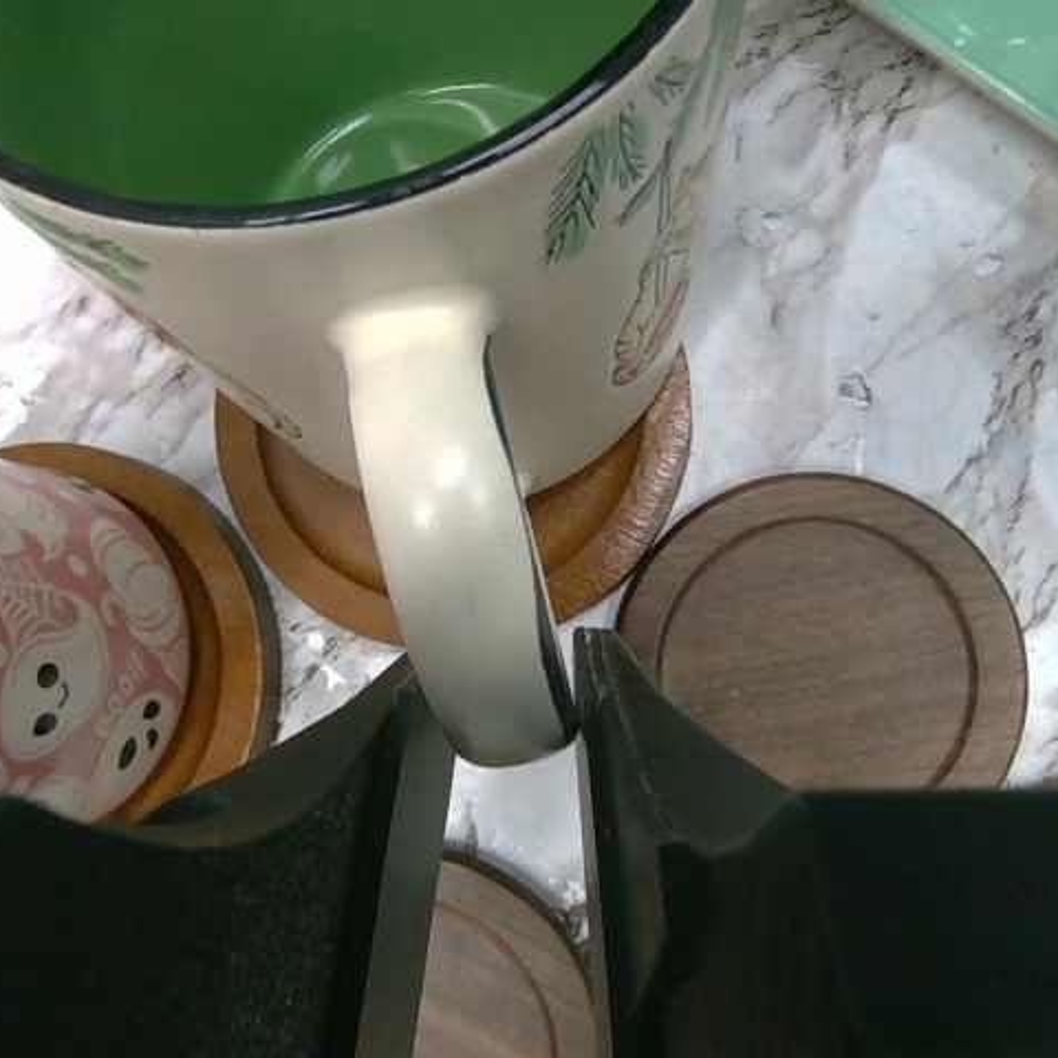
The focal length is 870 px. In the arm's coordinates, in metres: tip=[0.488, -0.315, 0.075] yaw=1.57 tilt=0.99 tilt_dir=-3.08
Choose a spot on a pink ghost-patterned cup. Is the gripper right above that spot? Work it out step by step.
Pink ghost-patterned cup: at (16, 633)
Going straight down, the gripper lands at: (515, 647)
Offset right in the image ≈ -0.079 m
Offset up in the image ≈ 0.003 m
Image right, in the arm's axes = (cos(yaw), sin(yaw)) = (cos(1.57), sin(1.57)) = (0.001, 1.000)
Image up, in the arm's axes = (-sin(yaw), cos(yaw)) = (-1.000, 0.001)
Move = offset right × image right + offset up × image up = -0.079 × (0.001, 1.000) + 0.003 × (-1.000, 0.001) = (-0.003, -0.079) m
Target = tip + move = (0.488, -0.315) + (-0.003, -0.079) = (0.485, -0.394) m
Length of the move = √((-0.003)² + (-0.079)²) = 0.079 m
Lined up (within 0.02 m)? 0.079 ≥ 0.02, so no
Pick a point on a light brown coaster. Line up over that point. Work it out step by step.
Light brown coaster: at (232, 695)
Going straight down, the gripper lands at: (515, 647)
Offset right in the image ≈ -0.071 m
Offset up in the image ≈ -0.011 m
Image right, in the arm's axes = (cos(yaw), sin(yaw)) = (cos(1.57), sin(1.57)) = (0.001, 1.000)
Image up, in the arm's axes = (-sin(yaw), cos(yaw)) = (-1.000, 0.001)
Move = offset right × image right + offset up × image up = -0.071 × (0.001, 1.000) + (-0.011) × (-1.000, 0.001) = (0.011, -0.071) m
Target = tip + move = (0.488, -0.315) + (0.011, -0.071) = (0.499, -0.386) m
Length of the move = √(0.011² + (-0.071)²) = 0.072 m
Lined up to begin with (within 0.02 m)? 0.072 ≥ 0.02, so no
